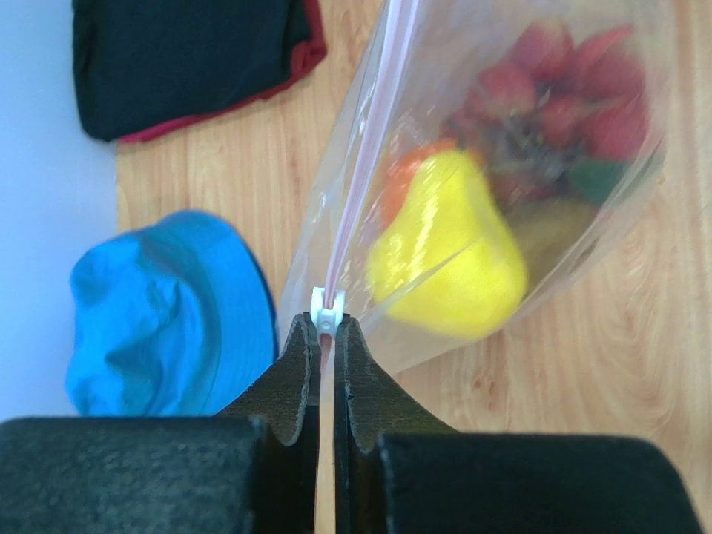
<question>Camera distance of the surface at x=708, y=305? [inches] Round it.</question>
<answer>13</answer>
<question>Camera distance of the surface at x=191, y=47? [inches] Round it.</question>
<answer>19</answer>
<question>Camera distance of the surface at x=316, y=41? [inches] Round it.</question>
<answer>18</answer>
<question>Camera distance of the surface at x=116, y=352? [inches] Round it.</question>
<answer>15</answer>
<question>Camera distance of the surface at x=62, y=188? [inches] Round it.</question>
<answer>20</answer>
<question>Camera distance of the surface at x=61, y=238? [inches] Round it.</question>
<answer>20</answer>
